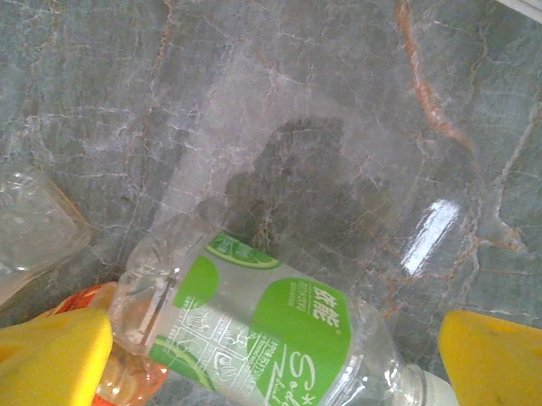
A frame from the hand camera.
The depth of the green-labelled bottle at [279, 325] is 12.9 cm.
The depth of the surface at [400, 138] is 16.4 cm.
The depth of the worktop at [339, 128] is 16.6 cm.
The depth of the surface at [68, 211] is 18.3 cm.
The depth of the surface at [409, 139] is 16.4 cm.
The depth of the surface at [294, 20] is 15.9 cm.
